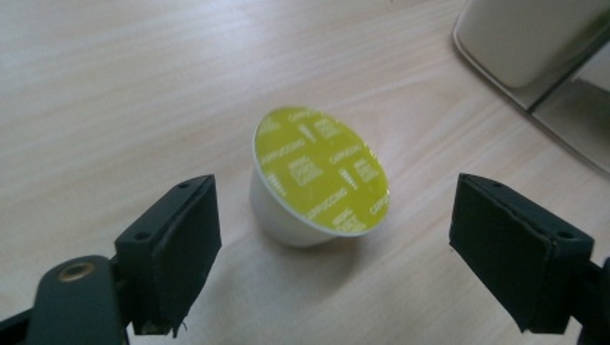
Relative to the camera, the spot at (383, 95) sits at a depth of 17.5 centimetres.
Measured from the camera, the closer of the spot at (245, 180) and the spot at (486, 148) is the spot at (245, 180).
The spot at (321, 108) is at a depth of 16.5 centimetres.
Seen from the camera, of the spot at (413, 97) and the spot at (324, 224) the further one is the spot at (413, 97).
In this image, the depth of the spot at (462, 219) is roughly 8.3 centimetres.
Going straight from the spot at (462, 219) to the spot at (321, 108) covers 10.0 centimetres.
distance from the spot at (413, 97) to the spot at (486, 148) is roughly 4.8 centimetres
